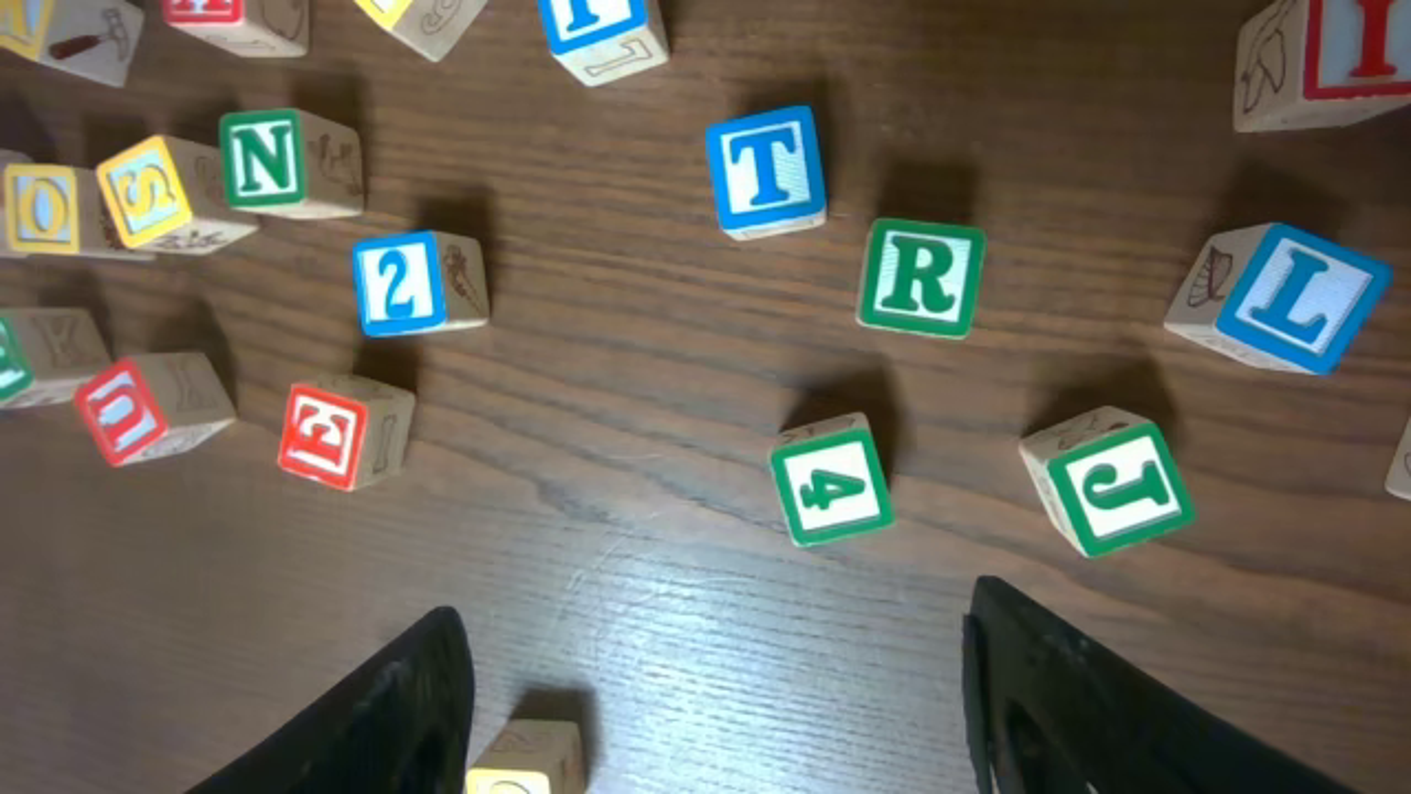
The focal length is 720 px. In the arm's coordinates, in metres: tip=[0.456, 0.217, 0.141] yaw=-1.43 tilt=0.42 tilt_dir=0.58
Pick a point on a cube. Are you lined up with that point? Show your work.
Cube: pixel (1282, 290)
Going straight down, the gripper lands at: (772, 493)
Offset right in the image ≈ 0.128 m
Offset up in the image ≈ 0.057 m
Image right, in the arm's axes = (cos(yaw), sin(yaw)) = (cos(-1.43), sin(-1.43)) = (0.140, -0.990)
Image up, in the arm's axes = (-sin(yaw), cos(yaw)) = (0.990, 0.140)
Move = offset right × image right + offset up × image up = 0.128 × (0.140, -0.990) + 0.057 × (0.990, 0.140) = (0.074, -0.119) m
New position = tip + move = (0.456, 0.217) + (0.074, -0.119) = (0.530, 0.098) m
Distance to move = √(0.074² + (-0.119)²) = 0.140 m
Lined up (within 0.02 m)? 0.140 ≥ 0.02, so no
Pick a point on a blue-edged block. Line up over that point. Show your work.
Blue-edged block: pixel (419, 272)
Going straight down, the gripper lands at: (772, 493)
Offset right in the image ≈ -0.110 m
Offset up in the image ≈ 0.065 m
Image right, in the arm's axes = (cos(yaw), sin(yaw)) = (cos(-1.43), sin(-1.43)) = (0.140, -0.990)
Image up, in the arm's axes = (-sin(yaw), cos(yaw)) = (0.990, 0.140)
Move = offset right × image right + offset up × image up = -0.110 × (0.140, -0.990) + 0.065 × (0.990, 0.140) = (0.049, 0.118) m
New position = tip + move = (0.456, 0.217) + (0.049, 0.118) = (0.505, 0.335) m
Distance to move = √(0.049² + 0.118²) = 0.128 m
Lined up already (within 0.02 m)? 0.128 ≥ 0.02, so no
